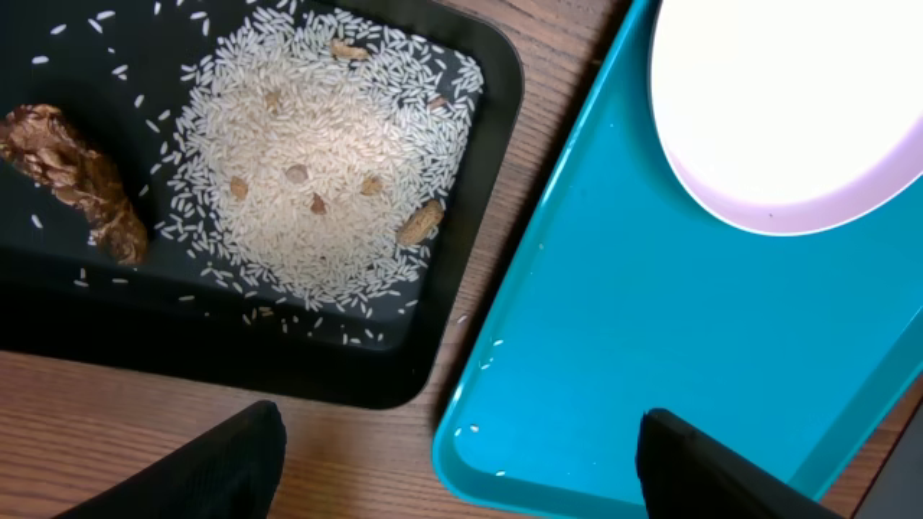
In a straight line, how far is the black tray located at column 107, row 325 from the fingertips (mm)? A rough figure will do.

~225mm

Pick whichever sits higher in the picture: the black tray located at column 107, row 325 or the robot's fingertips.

the black tray located at column 107, row 325

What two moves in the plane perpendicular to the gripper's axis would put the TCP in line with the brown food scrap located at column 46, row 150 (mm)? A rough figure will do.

169mm left, then 29mm up

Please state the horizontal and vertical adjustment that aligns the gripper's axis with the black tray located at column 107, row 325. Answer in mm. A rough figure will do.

178mm left, then 59mm down

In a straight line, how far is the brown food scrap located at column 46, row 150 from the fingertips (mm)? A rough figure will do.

~208mm

